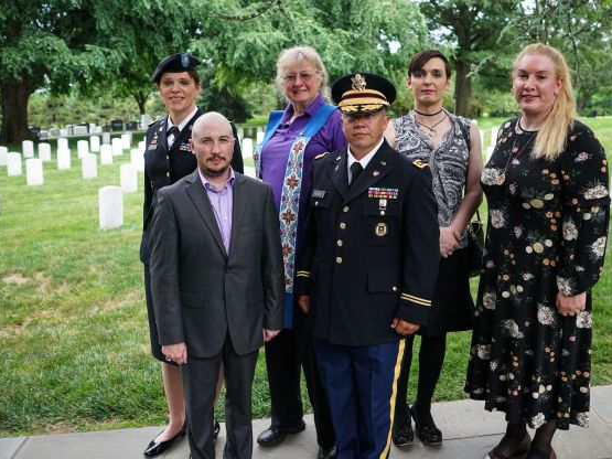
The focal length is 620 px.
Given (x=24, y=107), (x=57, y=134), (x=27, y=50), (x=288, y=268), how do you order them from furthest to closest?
(x=57, y=134)
(x=24, y=107)
(x=27, y=50)
(x=288, y=268)

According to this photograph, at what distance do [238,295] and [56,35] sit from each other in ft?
85.0

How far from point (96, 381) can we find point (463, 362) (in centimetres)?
271

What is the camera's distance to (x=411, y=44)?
2699 cm

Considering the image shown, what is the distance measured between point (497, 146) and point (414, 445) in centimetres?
176

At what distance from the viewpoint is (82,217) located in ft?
35.3

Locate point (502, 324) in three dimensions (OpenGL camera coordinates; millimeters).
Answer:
(1009, -491, -3142)

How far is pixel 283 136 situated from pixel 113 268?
4.84 metres

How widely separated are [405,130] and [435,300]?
952 millimetres

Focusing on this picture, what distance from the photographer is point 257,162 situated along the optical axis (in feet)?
11.7

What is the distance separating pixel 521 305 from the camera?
3061mm

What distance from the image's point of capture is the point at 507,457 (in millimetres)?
3345

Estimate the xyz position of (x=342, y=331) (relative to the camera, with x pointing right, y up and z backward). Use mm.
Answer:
(171, -477, -2909)

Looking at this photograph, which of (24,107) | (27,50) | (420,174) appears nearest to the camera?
(420,174)

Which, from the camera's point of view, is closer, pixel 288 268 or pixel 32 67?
pixel 288 268

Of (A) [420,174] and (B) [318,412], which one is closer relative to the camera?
(A) [420,174]

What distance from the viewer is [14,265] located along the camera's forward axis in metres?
7.82

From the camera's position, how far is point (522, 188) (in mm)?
2981

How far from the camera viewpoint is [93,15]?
24.3 meters

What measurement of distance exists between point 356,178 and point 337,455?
4.65ft

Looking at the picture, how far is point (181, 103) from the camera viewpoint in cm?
343

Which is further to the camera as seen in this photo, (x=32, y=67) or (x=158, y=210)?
(x=32, y=67)

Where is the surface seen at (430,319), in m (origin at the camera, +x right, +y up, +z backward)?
(0.69, -0.49, -3.39)
